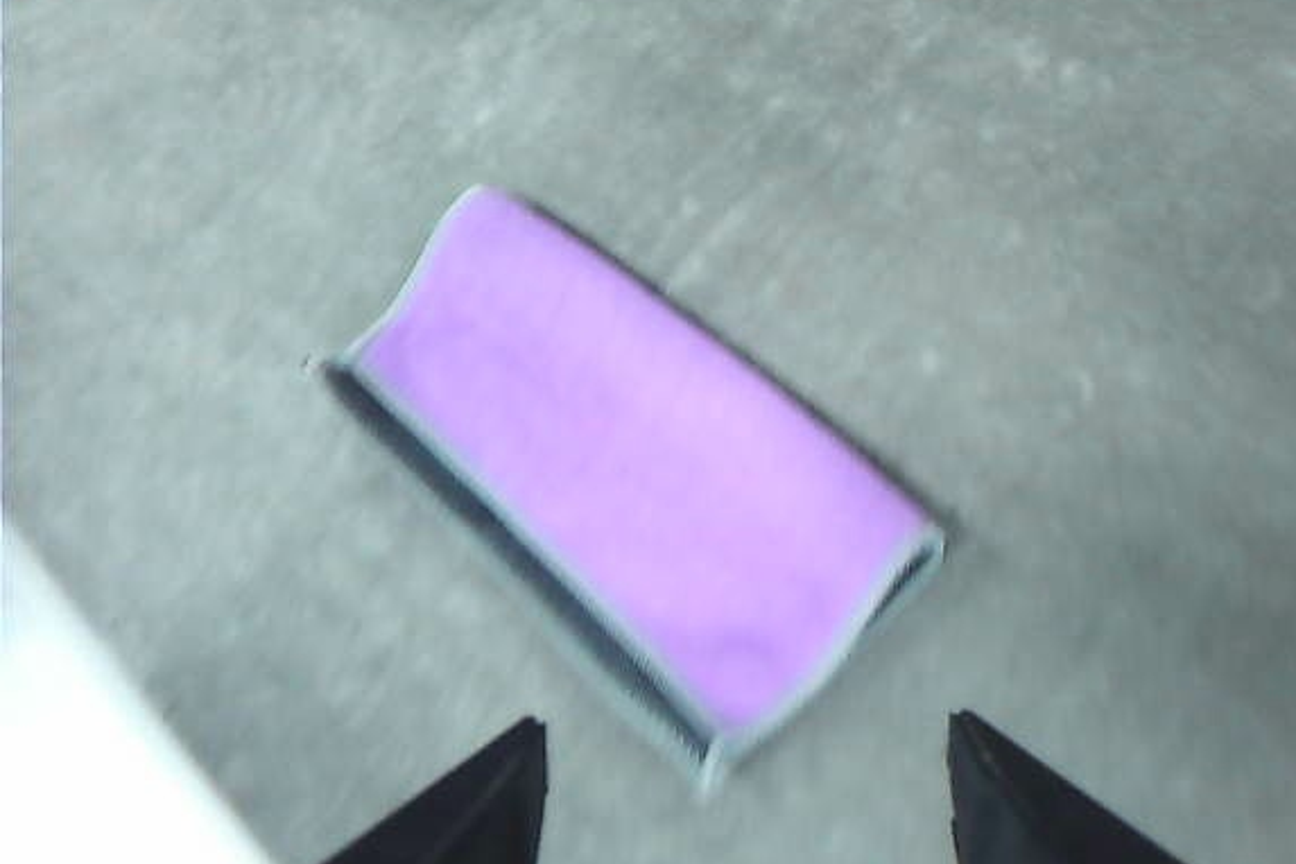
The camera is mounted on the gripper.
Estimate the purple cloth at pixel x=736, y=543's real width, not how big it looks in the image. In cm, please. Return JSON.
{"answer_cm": 10.3}

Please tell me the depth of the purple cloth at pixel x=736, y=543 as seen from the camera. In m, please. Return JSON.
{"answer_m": 0.355}

